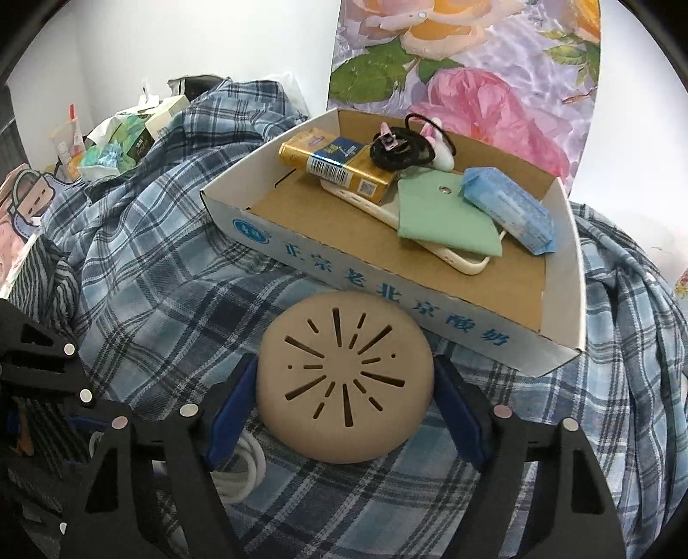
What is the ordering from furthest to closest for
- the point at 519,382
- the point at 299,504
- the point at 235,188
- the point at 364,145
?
the point at 364,145 > the point at 235,188 > the point at 519,382 > the point at 299,504

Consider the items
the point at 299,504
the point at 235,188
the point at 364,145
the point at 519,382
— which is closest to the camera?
the point at 299,504

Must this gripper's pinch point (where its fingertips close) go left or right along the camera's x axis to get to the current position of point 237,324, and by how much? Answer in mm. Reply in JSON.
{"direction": "left", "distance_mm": 59}

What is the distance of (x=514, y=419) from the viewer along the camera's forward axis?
0.213ft

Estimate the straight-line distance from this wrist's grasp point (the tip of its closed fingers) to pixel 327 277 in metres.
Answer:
0.045

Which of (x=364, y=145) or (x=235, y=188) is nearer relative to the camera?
(x=235, y=188)

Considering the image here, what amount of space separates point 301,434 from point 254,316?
0.229 feet

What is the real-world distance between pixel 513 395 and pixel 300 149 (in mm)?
212

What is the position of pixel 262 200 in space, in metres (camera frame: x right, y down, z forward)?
(-0.068, -0.072, 0.205)

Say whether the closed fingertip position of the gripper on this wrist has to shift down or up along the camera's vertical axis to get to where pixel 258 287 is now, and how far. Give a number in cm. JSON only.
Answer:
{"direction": "up", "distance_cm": 3.7}

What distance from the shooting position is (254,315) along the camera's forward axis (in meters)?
0.137

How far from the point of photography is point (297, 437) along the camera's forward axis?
9.0 centimetres

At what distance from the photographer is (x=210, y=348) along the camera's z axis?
13.0 centimetres

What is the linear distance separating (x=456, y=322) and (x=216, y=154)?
0.277 meters

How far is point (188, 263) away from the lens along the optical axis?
16.3 centimetres

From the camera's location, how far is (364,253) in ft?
0.554

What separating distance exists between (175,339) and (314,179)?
6.73 inches

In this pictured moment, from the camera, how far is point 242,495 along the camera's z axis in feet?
0.270

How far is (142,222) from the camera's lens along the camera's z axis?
209 millimetres

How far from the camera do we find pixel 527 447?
52mm

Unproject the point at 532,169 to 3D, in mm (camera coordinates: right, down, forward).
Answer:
(173, -108, 178)

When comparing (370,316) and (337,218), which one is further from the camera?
(337,218)

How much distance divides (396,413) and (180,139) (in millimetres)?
371

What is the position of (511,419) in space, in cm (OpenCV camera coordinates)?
(5.5, 4.3, 6.5)

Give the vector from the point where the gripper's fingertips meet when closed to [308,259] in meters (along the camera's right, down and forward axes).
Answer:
(-0.019, -0.051, 0.010)

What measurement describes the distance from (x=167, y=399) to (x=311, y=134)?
0.722 ft

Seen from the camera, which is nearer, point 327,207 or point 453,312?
point 453,312
